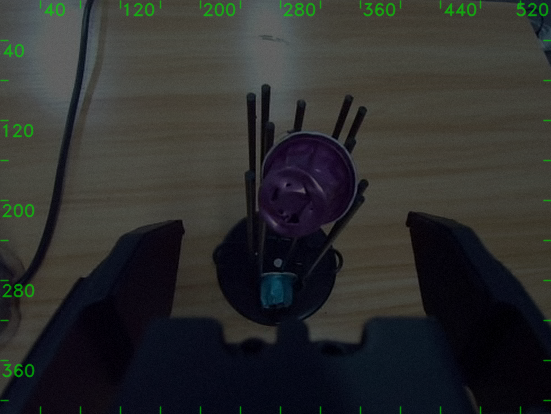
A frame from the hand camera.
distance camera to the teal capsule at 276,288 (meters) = 0.232
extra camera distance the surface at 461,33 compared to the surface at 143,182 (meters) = 0.124
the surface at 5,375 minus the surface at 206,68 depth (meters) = -0.141
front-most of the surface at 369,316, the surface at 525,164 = surface at 369,316
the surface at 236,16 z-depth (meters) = 0.437
